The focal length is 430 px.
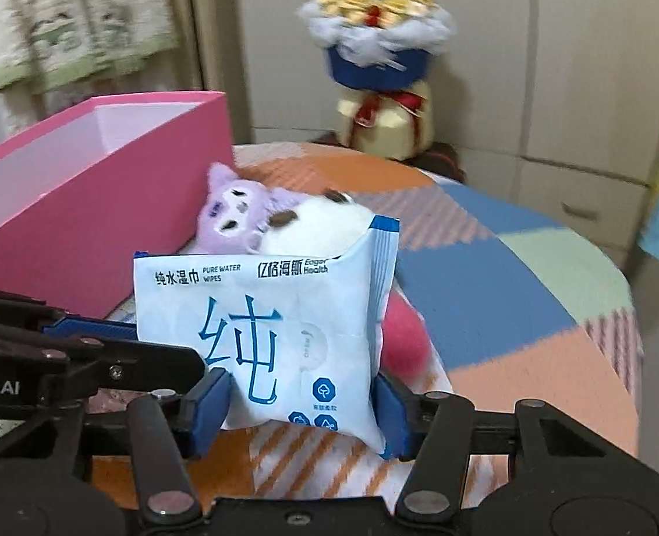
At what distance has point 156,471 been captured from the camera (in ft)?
0.20

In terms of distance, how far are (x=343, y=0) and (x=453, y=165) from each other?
1.323 ft

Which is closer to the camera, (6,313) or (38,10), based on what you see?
(6,313)

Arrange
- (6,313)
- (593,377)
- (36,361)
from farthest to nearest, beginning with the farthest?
(593,377) > (6,313) > (36,361)

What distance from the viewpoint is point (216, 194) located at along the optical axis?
346 mm

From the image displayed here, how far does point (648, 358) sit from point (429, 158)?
0.63m

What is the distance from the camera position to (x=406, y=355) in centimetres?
23.1

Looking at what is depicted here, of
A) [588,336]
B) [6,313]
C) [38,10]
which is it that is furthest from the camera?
[38,10]

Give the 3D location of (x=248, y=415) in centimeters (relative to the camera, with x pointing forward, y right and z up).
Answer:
(13.3, -2.6, -4.7)

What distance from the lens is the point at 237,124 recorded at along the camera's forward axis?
1317 millimetres

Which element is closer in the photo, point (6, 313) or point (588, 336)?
point (6, 313)

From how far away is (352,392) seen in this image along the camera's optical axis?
4.71 inches

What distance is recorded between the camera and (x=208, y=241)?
32.3cm

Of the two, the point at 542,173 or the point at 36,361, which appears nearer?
the point at 36,361

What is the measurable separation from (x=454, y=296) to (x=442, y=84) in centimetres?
75.8

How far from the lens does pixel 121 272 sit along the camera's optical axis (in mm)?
301

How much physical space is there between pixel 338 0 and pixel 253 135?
21.37 inches

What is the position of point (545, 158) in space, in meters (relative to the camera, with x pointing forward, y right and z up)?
(0.913, 0.512, 0.259)

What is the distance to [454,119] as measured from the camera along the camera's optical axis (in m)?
0.94

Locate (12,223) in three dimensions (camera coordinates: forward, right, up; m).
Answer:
(0.204, -0.184, 0.028)

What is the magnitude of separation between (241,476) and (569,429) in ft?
0.56

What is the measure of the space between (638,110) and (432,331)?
890 millimetres

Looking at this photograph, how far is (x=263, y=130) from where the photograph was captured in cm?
112.9
